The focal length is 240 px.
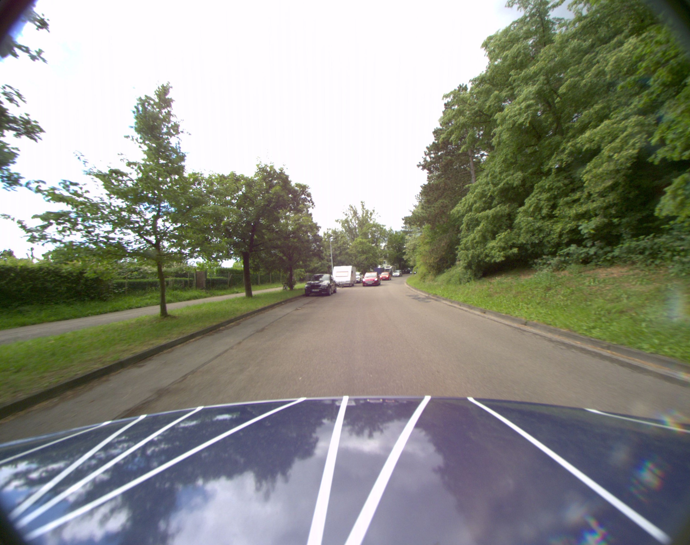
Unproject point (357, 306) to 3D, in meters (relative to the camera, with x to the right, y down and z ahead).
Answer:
(0.63, 1.82, 13.88)

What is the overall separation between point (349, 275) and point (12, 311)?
2296cm

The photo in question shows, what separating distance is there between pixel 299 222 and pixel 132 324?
13.5 metres

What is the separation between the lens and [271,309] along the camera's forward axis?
11687 millimetres

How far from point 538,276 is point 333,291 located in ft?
45.6

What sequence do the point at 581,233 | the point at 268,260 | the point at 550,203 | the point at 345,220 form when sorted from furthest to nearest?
the point at 345,220, the point at 268,260, the point at 550,203, the point at 581,233

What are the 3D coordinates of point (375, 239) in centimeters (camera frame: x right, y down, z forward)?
(802, -998, 6713)

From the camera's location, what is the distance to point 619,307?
19.4ft

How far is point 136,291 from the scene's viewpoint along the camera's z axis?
15931 millimetres

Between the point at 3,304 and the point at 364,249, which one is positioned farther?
the point at 364,249

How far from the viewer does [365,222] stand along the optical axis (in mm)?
72434

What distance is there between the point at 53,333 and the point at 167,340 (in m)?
6.06

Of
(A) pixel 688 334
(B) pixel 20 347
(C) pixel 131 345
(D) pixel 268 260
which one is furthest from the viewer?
(D) pixel 268 260

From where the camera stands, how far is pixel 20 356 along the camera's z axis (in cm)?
510

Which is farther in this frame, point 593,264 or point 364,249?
point 364,249

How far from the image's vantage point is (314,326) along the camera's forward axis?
8.02m

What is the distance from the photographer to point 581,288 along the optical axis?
7827 millimetres

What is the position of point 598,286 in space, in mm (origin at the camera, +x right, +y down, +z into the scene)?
(7758, 347, 7444)

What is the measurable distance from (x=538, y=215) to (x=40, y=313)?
2210 cm

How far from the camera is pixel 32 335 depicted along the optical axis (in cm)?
821

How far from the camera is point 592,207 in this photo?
28.1 feet

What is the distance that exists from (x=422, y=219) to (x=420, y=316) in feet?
36.0
